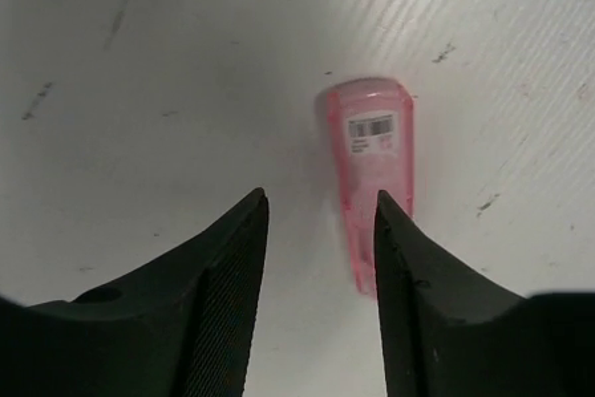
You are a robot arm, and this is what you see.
Left/right offset of the pink marker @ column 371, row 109 with respect to the end effector? Reply in plain English. It comes to 1.5 cm right.
